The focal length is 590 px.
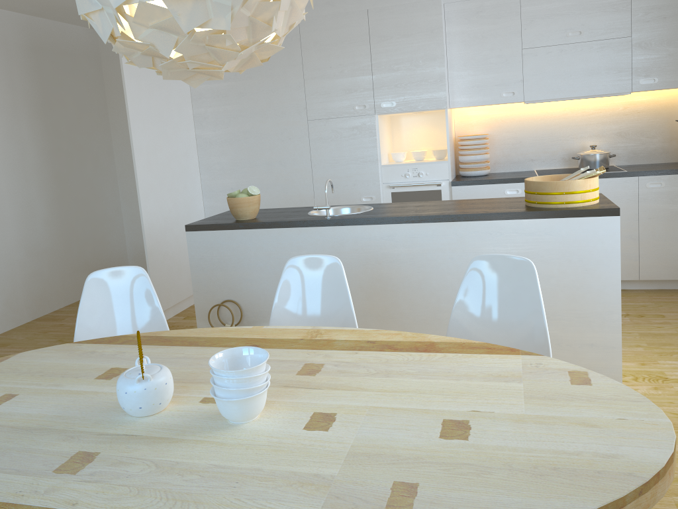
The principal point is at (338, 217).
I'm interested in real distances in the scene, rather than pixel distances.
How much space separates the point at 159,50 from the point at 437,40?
3.67m

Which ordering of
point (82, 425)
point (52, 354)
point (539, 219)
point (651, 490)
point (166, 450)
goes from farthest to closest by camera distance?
1. point (539, 219)
2. point (52, 354)
3. point (82, 425)
4. point (166, 450)
5. point (651, 490)

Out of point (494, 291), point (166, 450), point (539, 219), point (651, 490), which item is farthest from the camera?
point (539, 219)

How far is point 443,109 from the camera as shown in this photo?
490cm

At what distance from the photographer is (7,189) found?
5.01 m

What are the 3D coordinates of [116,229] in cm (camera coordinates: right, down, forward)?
(-242, 13, 637)

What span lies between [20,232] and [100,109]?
1687mm

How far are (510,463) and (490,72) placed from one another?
4.09 meters

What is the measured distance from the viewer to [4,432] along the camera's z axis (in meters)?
1.52

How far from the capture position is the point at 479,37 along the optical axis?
479 cm

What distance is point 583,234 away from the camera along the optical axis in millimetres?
2924

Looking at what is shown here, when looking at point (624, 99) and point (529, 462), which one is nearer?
point (529, 462)

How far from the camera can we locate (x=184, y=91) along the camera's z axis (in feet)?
17.2

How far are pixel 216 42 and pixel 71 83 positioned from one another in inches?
201

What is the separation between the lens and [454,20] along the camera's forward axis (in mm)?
4824

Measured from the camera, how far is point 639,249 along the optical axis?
4530 mm

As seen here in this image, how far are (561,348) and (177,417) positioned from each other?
2193 mm

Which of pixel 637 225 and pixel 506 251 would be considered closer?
pixel 506 251

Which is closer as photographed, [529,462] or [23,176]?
[529,462]

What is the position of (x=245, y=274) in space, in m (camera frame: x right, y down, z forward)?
(-0.55, 0.33, 3.47)

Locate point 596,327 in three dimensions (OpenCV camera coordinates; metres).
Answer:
(1.31, 0.56, 2.98)

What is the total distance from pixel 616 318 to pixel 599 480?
203cm

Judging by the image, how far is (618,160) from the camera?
5.01 meters
